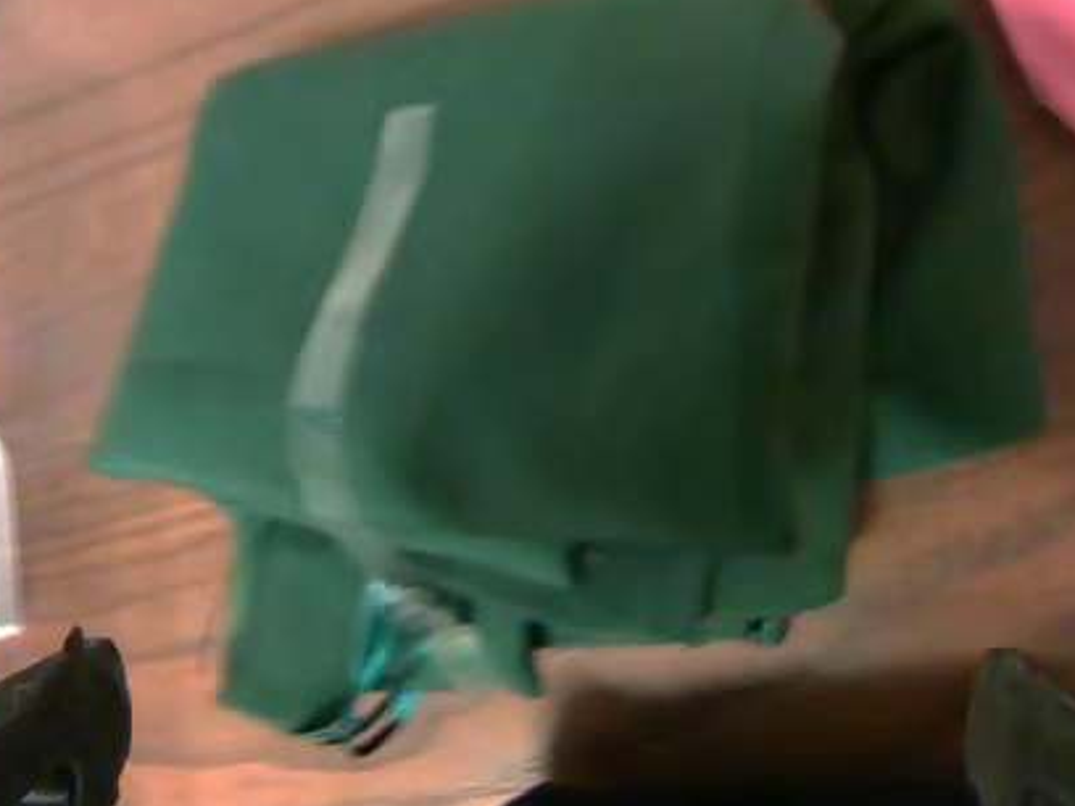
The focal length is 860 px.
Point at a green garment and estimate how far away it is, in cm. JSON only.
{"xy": [678, 314], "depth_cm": 12.1}
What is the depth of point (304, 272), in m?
0.168
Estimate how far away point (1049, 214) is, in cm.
16.0
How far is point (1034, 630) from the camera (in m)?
0.156
